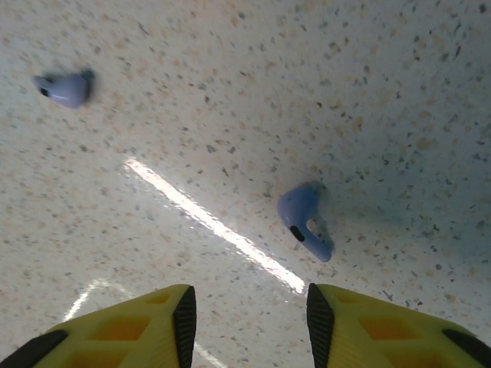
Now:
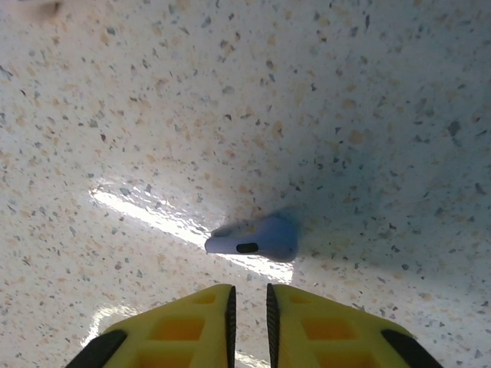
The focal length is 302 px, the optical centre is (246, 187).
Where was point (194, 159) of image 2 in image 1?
[279, 134]
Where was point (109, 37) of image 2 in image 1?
[238, 20]
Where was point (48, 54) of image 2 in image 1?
[183, 23]
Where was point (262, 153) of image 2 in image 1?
[339, 141]
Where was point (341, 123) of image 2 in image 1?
[413, 129]
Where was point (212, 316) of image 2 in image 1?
on the gripper
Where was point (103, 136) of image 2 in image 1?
[207, 98]
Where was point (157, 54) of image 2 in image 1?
[274, 41]
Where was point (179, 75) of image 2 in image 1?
[287, 62]
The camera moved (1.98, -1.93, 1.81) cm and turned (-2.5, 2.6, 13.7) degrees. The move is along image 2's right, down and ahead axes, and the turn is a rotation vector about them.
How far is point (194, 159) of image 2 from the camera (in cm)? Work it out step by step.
Match in image 1: (279, 134)
Lens distortion: small
Without the rotation = (279, 134) rotated by (2.5, -2.6, -13.7) degrees = (250, 116)
Shift in x = 250 − 194 = 56 px
Pixels from centre = 250 − 246 = 4 px
Depth = (focal length × move right − pixels from centre × move ahead) / shift = (302 × 1.98 − 4 × 1.81) / 56 = (597.96 − 7.24) / 56 = 590.72 / 56 = 10.5 cm
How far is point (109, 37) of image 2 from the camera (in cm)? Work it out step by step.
Match in image 1: (238, 20)
Lens distortion: small
Without the rotation = (238, 20) rotated by (2.5, -2.6, -13.7) degrees = (182, 10)
Shift in x = 182 − 109 = 73 px
Pixels from centre = 182 − 246 = -64 px
Depth = (focal length × move right − pixels from centre × move ahead) / shift = (302 × 1.98 − (-64) × 1.81) / 73 = (597.96 − (-115.84)) / 73 = 713.8 / 73 = 9.8 cm
